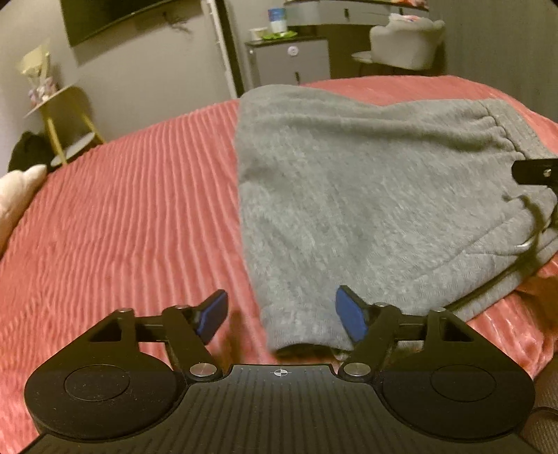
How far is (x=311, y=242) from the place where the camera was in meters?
0.17

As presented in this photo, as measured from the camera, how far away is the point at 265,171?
0.22 metres

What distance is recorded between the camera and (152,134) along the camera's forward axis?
1.471 ft

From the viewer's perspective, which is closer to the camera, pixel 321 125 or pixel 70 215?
pixel 321 125

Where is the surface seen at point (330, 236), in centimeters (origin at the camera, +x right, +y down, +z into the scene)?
(3.3, 0.2, 17.5)

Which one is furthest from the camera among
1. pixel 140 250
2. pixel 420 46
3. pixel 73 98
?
pixel 73 98

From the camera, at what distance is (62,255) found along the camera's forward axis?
26.7 cm

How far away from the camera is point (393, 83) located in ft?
1.61

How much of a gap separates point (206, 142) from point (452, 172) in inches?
13.01

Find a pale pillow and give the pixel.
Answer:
(17, 199)

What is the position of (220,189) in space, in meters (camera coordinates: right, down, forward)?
(-0.068, -0.049, 0.289)

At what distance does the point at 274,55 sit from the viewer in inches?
47.50

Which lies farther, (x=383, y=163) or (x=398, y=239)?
(x=383, y=163)

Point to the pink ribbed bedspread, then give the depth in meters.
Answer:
[122, 217], 0.298 meters

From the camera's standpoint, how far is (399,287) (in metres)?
0.15

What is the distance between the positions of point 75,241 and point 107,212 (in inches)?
2.47

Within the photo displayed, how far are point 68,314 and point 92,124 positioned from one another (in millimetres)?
1898

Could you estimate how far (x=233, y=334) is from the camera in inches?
6.92

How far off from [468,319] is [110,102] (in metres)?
2.16
